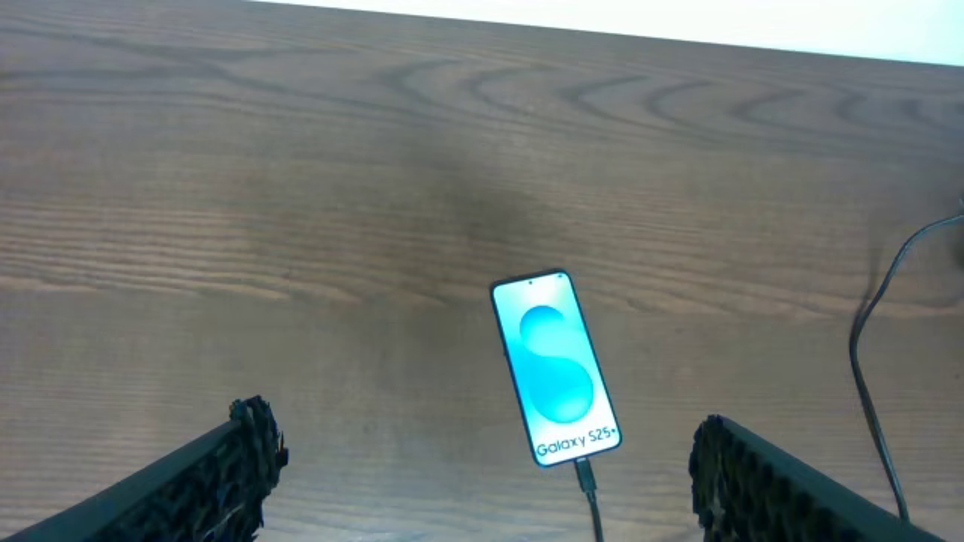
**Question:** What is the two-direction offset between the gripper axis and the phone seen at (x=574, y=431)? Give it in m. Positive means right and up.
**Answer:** [0.073, -0.222]

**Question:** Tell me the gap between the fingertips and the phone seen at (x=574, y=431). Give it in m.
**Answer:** 0.328

